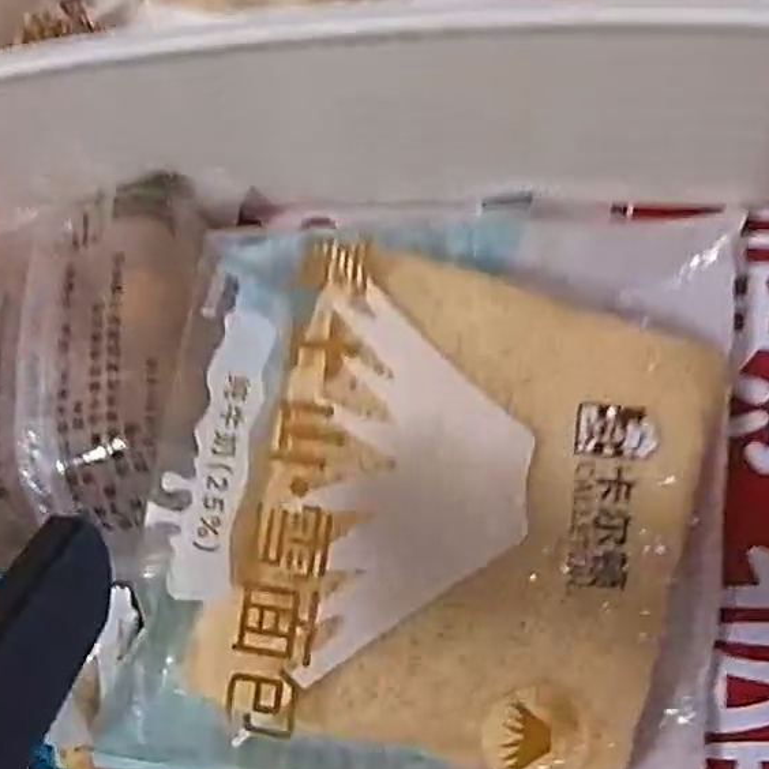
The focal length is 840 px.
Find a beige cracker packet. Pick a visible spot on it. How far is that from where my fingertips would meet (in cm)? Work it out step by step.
Where the fingertips would meet: at (452, 513), depth ≈ 12.9 cm
Beige cracker packet: at (522, 678), depth ≈ 14.8 cm
Forward = object depth − fingertip depth = 14.8 − 12.9 = 1.9 cm
Right of the fingertips ≈ 1.4 cm
Down from the fingertips ≈ 4.0 cm
Distance = √(forward² + right² + down²) = √(1.9² + 1.4² + 4.0²) = 4.6 cm
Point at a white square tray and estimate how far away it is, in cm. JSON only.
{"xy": [567, 93], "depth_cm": 15.9}
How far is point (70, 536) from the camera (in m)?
0.098
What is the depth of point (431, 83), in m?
0.162
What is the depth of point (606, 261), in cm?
19.2
